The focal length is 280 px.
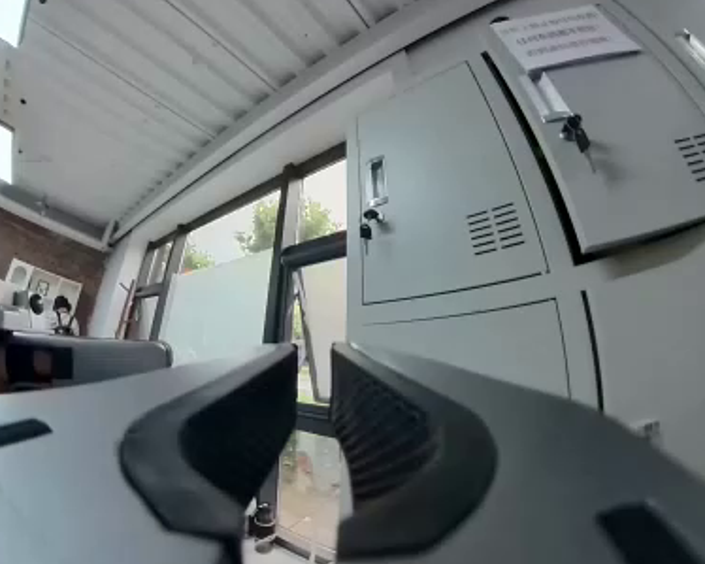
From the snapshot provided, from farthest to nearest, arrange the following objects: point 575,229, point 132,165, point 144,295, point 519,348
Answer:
point 144,295 → point 132,165 → point 519,348 → point 575,229

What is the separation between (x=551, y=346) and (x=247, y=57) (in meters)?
1.920

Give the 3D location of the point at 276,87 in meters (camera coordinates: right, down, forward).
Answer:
(-0.485, -1.267, 1.533)

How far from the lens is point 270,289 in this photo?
1.652 meters

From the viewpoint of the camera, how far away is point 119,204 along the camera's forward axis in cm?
298.0

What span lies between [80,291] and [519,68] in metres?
5.310

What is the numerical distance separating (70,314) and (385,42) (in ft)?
15.837

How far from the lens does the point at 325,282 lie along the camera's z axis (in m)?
1.614

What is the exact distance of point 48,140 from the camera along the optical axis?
5.465 ft

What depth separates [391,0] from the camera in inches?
40.11

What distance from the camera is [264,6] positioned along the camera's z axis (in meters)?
0.991

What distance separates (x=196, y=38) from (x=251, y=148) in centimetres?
82.2

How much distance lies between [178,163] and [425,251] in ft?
9.059

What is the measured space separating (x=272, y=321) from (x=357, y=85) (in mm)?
1393

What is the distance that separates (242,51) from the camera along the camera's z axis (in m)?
1.246

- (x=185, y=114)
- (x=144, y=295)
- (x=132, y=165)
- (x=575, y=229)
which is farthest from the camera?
(x=144, y=295)

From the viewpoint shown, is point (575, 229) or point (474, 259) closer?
point (575, 229)

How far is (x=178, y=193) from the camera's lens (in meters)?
2.416

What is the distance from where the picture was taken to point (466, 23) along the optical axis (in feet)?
3.241

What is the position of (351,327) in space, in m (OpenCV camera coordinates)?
(-0.001, 0.071, 0.457)

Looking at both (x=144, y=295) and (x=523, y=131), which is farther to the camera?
(x=144, y=295)

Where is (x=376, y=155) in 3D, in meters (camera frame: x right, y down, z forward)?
(0.050, -0.239, 0.510)

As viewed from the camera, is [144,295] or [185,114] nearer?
[185,114]
